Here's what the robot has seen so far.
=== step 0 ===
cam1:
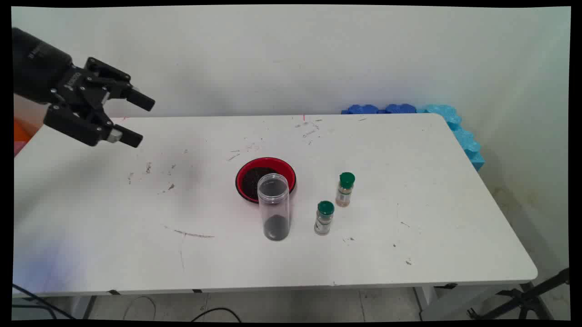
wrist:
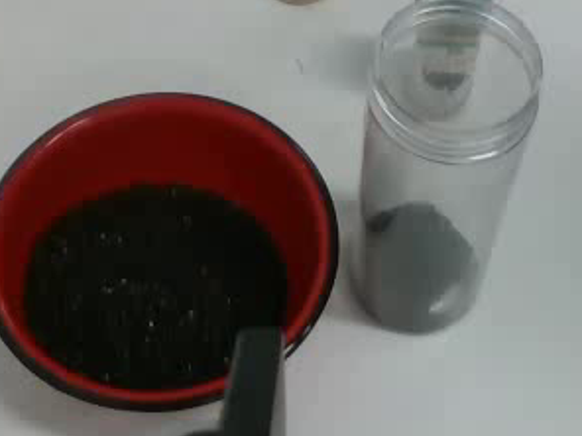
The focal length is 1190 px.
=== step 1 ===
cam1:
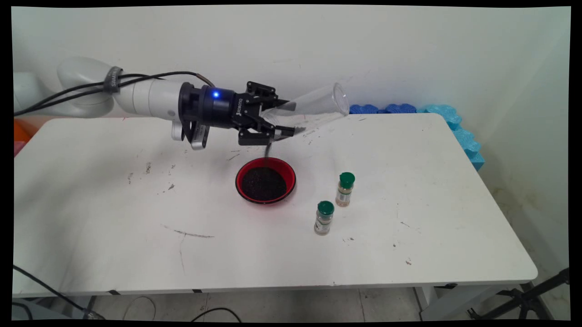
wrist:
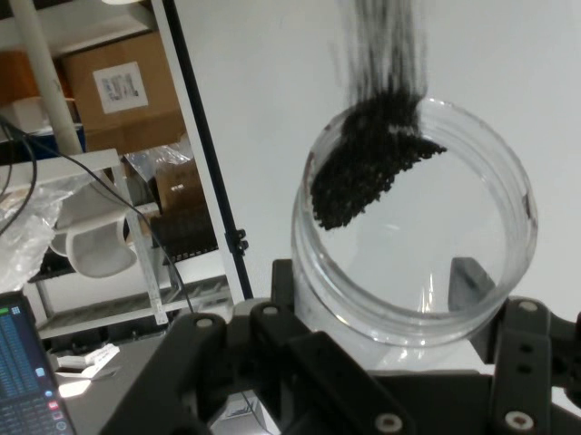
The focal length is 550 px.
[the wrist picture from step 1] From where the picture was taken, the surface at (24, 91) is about 109.7 cm away.
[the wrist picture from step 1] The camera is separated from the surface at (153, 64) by 121.4 cm.
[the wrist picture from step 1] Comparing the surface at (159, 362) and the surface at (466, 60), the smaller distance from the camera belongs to the surface at (159, 362).
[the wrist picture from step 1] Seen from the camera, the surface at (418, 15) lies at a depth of 81.3 cm.
